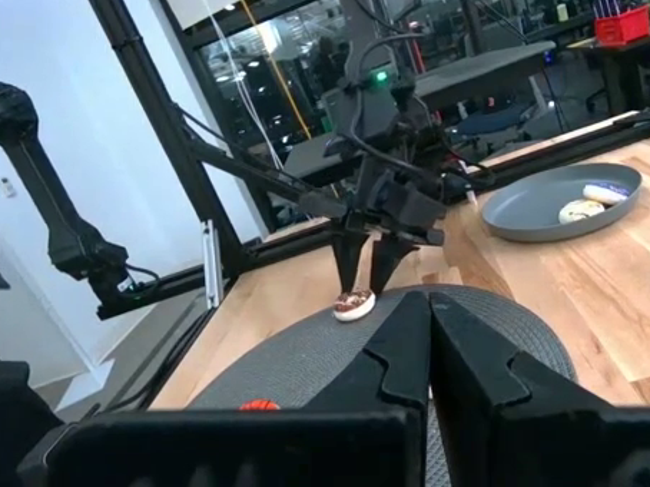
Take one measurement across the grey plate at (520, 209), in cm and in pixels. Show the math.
Actual span ≈ 18.4 cm
Edges: (484, 218), (639, 188)
Apparent span = sqrt((639 - 484)^2 + (218 - 188)^2) = 158 px
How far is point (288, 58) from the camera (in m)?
3.677
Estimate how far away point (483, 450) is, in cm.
6.4
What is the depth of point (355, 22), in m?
0.540
